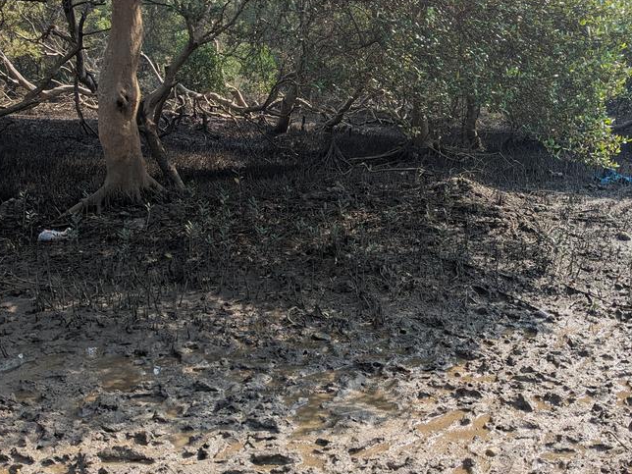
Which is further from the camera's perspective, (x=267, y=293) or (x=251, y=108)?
(x=251, y=108)

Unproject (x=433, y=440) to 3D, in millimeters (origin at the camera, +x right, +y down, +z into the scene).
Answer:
(613, 1056, 3840)

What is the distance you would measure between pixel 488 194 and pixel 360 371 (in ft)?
14.6

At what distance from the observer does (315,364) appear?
4.80 metres

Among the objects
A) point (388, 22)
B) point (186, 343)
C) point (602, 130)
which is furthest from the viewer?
point (602, 130)

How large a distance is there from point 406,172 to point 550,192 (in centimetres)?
200

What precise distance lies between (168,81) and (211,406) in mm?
5850

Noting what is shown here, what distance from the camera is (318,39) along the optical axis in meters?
7.77

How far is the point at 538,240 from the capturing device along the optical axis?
727 centimetres

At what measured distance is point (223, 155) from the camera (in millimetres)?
12190

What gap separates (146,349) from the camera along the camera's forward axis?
499 cm

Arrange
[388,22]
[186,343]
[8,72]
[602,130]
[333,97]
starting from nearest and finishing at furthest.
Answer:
[186,343], [388,22], [602,130], [333,97], [8,72]

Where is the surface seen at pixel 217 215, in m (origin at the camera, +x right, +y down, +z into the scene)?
(-0.96, -0.22, 7.54)

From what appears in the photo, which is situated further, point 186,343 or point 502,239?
point 502,239

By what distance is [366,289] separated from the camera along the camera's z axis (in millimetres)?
5986

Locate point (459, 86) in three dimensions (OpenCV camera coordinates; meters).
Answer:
(1.35, -1.41, 6.79)

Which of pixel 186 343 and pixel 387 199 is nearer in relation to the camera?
pixel 186 343

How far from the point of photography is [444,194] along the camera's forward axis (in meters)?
8.40

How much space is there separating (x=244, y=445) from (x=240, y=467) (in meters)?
0.22

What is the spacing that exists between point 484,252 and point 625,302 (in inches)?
57.4

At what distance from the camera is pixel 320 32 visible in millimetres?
7722

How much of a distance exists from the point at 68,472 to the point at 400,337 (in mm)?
2403

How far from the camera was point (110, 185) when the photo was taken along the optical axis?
8.22 metres
